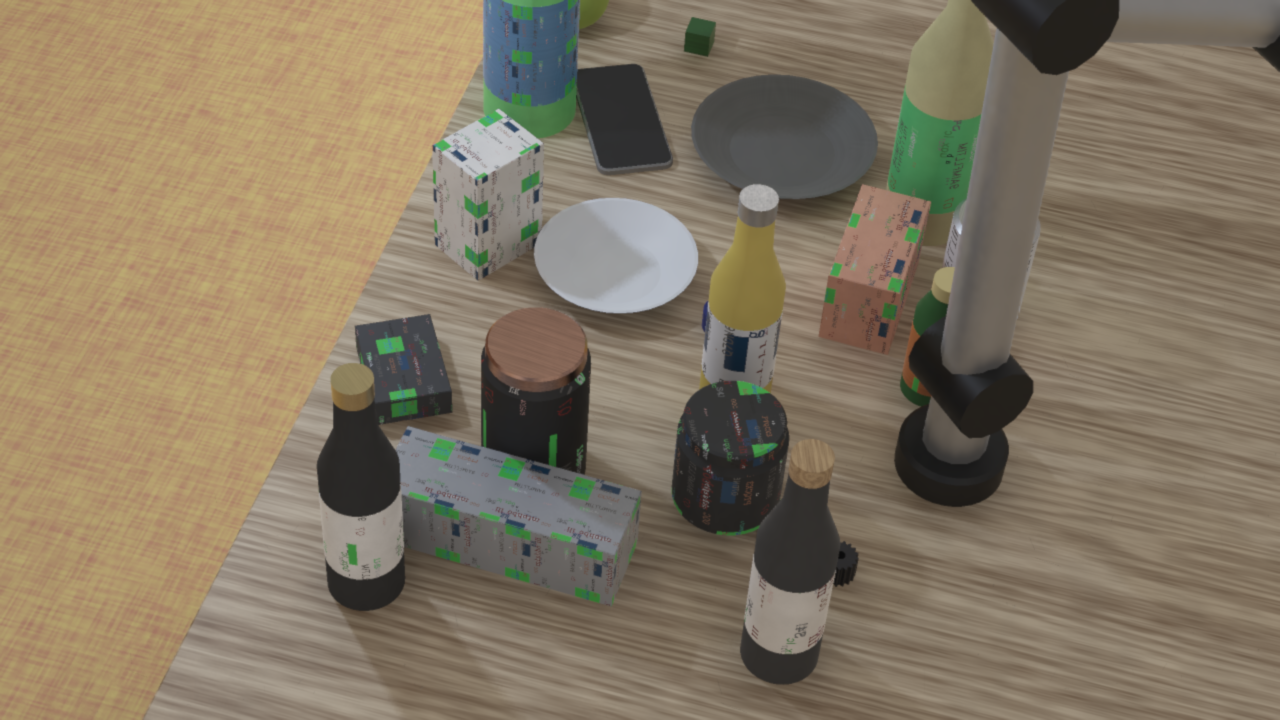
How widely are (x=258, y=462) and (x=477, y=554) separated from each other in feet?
3.385

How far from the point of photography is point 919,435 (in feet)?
5.687

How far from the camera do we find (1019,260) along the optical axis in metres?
1.547

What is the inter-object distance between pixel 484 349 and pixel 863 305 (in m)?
0.353

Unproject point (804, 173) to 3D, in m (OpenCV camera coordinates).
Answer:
(0.153, -0.174, 1.988)

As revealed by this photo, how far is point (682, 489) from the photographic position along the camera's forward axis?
1.681m

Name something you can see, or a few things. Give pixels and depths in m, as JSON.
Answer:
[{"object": "plate", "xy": [784, 135], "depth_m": 2.023}, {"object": "bottle", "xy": [360, 498], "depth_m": 1.531}]

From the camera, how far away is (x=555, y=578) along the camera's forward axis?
5.381 feet

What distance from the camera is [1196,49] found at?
2.151 metres

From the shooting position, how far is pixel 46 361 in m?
2.717

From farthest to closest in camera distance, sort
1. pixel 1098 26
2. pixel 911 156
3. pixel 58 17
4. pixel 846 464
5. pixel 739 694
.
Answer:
pixel 58 17
pixel 911 156
pixel 846 464
pixel 739 694
pixel 1098 26

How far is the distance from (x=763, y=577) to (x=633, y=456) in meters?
0.254

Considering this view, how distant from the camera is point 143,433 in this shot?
8.675 ft

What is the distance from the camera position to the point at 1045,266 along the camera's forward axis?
1.926 meters

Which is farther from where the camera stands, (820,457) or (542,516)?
(542,516)

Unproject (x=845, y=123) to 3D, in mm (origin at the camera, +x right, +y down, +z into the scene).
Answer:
(195, -224, 2025)

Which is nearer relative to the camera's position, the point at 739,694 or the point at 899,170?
the point at 739,694

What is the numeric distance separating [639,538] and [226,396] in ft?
3.716
